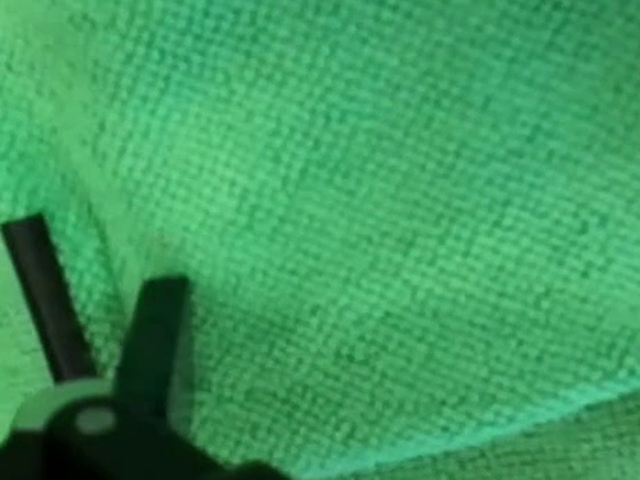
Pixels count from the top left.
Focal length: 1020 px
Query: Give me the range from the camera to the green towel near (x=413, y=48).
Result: 14.6 cm
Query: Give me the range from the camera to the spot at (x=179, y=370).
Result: 13.6 cm
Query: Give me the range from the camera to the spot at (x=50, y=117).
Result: 15.5 cm
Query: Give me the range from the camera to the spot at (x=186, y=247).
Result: 15.7 cm
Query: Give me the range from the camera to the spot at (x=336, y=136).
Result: 15.1 cm
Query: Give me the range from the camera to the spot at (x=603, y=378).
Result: 15.8 cm
